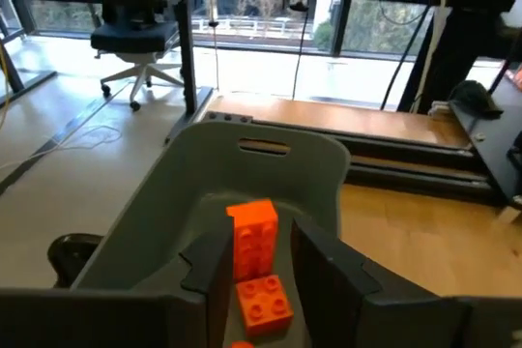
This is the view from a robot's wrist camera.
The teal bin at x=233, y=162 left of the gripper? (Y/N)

Y

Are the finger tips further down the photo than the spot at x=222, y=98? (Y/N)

Y.

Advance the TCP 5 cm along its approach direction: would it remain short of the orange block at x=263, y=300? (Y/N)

Y

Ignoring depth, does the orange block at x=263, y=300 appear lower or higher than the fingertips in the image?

In the image, the orange block at x=263, y=300 appears lower than the fingertips.

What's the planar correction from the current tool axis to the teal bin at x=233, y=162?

Move 1 cm left and 4 cm down.

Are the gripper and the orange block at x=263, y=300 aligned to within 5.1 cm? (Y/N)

N

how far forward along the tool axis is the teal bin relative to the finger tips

Still 20 cm.

